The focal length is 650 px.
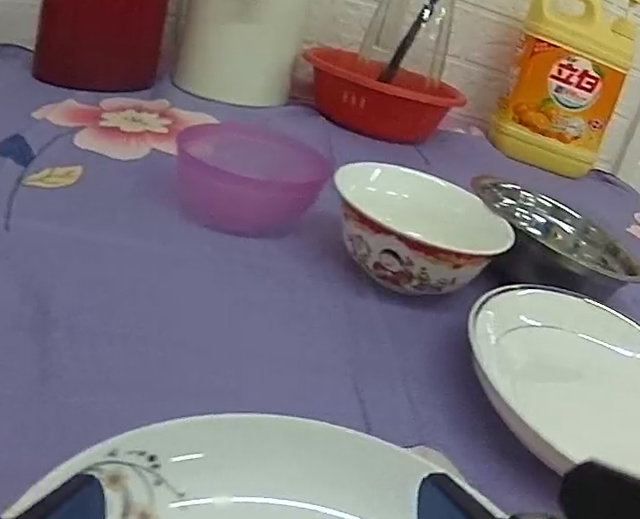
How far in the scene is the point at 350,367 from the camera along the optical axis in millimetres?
314

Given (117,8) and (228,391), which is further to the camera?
(117,8)

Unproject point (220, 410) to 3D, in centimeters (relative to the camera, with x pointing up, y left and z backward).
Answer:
(-6.3, 4.1, -26.4)

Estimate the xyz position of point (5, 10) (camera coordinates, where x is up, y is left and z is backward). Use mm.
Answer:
(327, 391, -715)

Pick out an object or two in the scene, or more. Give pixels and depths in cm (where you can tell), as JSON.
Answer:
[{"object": "steel bowl", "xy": [567, 237]}, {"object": "purple plastic bowl", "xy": [248, 176]}, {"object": "red-patterned ceramic bowl", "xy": [418, 228]}, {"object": "red basin", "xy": [384, 93], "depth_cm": 64.9}, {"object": "yellow detergent bottle", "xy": [567, 80], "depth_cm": 74.4}]

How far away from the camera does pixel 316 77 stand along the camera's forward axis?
70.0cm

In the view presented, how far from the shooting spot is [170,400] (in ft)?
0.852

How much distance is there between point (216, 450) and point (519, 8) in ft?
2.600

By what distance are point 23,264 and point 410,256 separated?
207mm

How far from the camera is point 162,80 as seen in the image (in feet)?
2.302

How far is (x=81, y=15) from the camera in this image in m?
0.589

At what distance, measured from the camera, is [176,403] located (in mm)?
260

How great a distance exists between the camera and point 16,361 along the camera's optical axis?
252 mm

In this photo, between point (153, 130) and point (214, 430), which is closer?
point (214, 430)

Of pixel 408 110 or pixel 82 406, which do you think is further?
pixel 408 110

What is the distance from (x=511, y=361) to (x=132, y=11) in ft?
1.652

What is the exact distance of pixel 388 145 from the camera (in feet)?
2.248

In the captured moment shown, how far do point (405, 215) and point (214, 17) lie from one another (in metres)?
0.335
